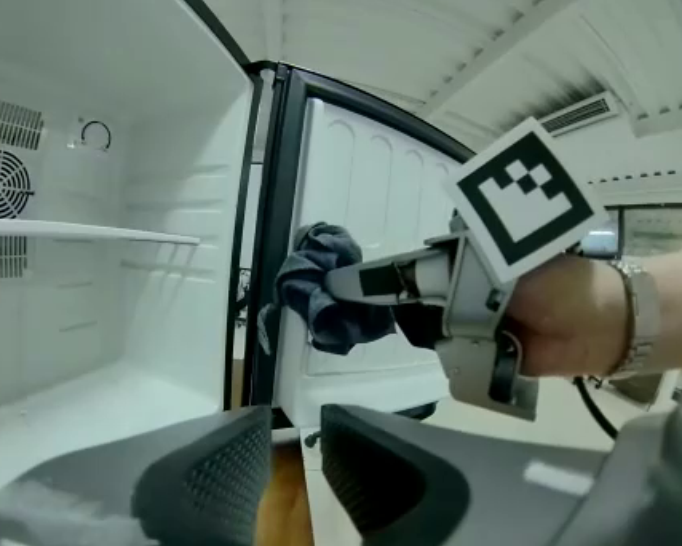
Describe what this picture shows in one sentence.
A hand-held gripper on a person's arm presses a dark cloth against the inside of an open, empty fridge's door, while another gripper's jaws appear at the bottom of the view.
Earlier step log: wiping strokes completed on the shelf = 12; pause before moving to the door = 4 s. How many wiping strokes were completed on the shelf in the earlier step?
12 wiping strokes were completed on the shelf.
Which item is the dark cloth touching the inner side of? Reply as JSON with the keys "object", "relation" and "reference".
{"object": "dark cloth", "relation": "on", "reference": "inner side of the fridge door"}
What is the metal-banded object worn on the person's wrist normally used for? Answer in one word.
Timekeeping
Could you check which is nearer to the camera, the cloth at x=318, y=291 or the surface at x=497, y=363?
The surface at x=497, y=363.
